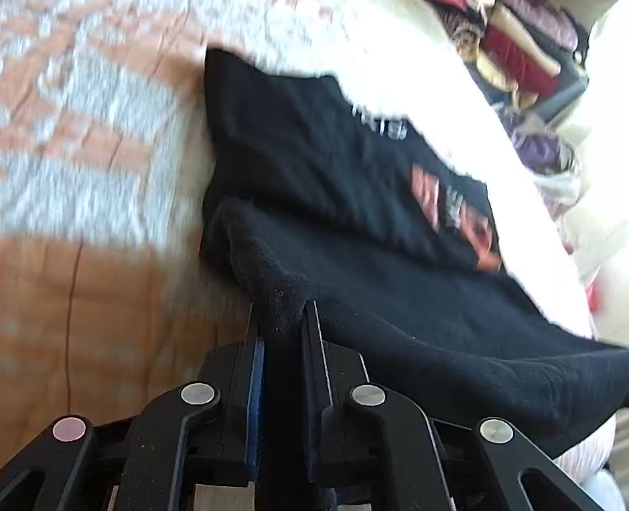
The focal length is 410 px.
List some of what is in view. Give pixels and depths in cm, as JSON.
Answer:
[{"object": "small black garment", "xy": [347, 165], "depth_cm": 36.0}]

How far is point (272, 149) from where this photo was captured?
29.3cm

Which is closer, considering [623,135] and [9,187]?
[9,187]

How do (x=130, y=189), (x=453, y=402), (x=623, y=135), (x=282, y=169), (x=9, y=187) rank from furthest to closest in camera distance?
(x=623, y=135)
(x=282, y=169)
(x=130, y=189)
(x=9, y=187)
(x=453, y=402)

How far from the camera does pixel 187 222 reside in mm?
253

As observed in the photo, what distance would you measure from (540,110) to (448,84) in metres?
1.333

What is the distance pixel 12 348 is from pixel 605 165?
6.894 feet

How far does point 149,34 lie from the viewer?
1.050ft

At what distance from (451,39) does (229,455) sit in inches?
72.35

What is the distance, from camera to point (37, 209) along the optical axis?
0.613ft

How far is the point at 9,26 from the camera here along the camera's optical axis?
0.225 metres

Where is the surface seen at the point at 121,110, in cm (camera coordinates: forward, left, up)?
(26.2, 13.9, 10.4)

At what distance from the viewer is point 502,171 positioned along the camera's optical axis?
72.1cm

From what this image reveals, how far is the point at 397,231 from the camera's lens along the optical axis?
0.355 m

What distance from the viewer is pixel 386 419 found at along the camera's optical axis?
0.071 meters

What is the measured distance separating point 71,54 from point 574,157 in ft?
6.378

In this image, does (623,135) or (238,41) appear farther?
(623,135)

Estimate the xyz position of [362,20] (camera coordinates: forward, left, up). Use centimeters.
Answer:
(74.1, -10.7, 47.4)
